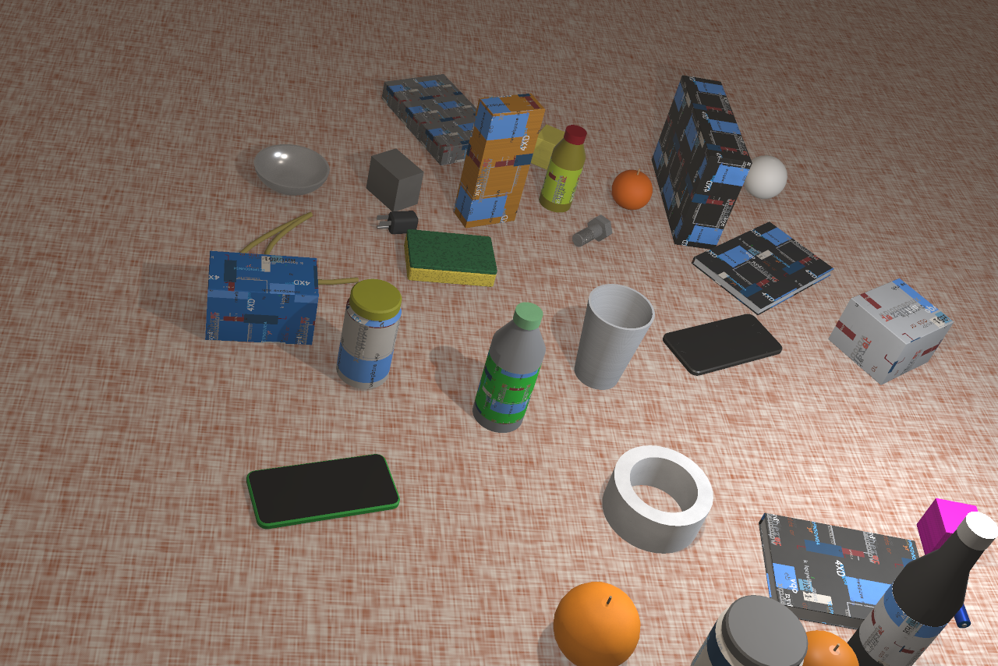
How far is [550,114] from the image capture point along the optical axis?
1817 mm

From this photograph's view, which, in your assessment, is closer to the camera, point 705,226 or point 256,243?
point 256,243

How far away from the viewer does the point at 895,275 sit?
5.525 ft

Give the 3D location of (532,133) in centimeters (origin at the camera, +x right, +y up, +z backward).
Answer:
(4.4, 26.2, -147.7)

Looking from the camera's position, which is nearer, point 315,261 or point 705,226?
point 315,261

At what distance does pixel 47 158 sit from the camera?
4.791 ft

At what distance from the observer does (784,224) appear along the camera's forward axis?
1.722m

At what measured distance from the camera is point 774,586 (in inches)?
46.42

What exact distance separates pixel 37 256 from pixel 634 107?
100.2 centimetres

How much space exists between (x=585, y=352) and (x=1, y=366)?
64.6 cm

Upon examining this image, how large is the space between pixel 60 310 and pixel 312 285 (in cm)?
28.5

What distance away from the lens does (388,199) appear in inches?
60.26

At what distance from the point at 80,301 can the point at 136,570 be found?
0.378m

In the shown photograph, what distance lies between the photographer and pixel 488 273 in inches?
56.77

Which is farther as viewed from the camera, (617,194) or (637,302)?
(617,194)

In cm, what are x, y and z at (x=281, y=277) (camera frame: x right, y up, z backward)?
(-24.6, 6.3, -127.0)

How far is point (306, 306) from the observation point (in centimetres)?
127.0

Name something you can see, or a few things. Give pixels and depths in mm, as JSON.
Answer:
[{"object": "bowl", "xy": [291, 169], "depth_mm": 1549}, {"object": "box", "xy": [890, 331], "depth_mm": 1448}]
